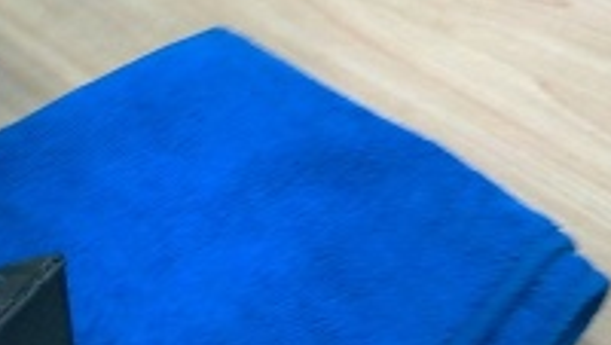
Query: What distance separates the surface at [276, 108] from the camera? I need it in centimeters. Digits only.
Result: 20.0
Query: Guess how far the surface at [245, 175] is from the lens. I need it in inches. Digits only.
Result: 7.3
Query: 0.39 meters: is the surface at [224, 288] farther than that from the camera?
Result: Nope
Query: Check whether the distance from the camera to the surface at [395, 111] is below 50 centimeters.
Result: Yep
